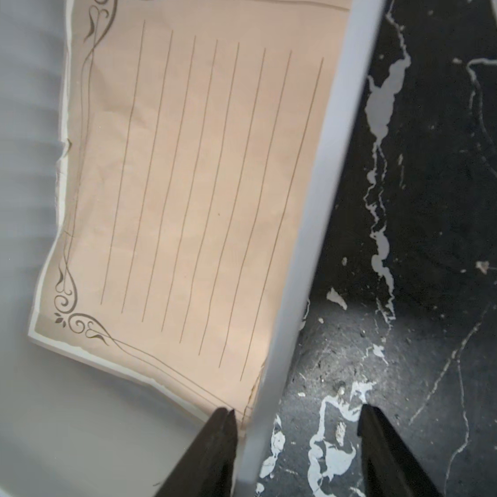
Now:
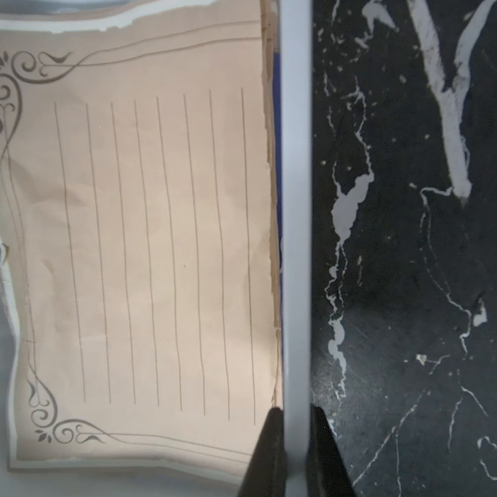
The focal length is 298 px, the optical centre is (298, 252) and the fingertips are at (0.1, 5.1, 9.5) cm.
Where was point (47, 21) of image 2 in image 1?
out of view
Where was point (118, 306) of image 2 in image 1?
[151, 230]
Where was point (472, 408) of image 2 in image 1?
out of view
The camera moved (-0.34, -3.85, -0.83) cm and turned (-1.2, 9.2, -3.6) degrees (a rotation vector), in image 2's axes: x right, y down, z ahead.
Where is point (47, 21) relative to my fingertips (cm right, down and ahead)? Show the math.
In image 1: out of view, so can't triangulate
Estimated depth: about 11.2 cm
Right of the camera: about -9.5 cm
Down from the camera: about -8.1 cm
From the fingertips = (right, down, depth) - fingertips = (-9.5, -8.1, 11.2) - (0.1, 5.1, 9.5) = (-9.6, -13.2, 1.7) cm
Between the fingers? no
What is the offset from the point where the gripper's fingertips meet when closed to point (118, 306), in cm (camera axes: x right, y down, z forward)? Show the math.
In image 1: (151, 230)
Lens distortion: small
Corrected for the turn = (151, 230) rotated by (1.2, -9.2, 3.6) degrees = (88, 209)
Shift in y = 209 - 306 = -97 px
Pixels from centre = 209 - 252 = -43 px
Depth = (focal length * move down - pixels from centre * move ahead) / shift = (298 * (-3.85) - (-43) * (-0.83)) / (-97) = (-1147.3 - 35.69) / (-97) = -1182.99 / (-97) = 12.2 cm
Right of the camera = (x - centre x) * depth / focal length = (118 - 298) * 12.2 / 298 = -7.4 cm
Down from the camera = (y - centre y) * depth / focal length = (306 - 252) * 12.2 / 298 = 2.2 cm
From the fingertips = (right, down, depth) - fingertips = (-7.4, 2.2, 12.2) - (0.1, 5.1, 9.5) = (-7.5, -2.9, 2.7) cm
Between the fingers? no
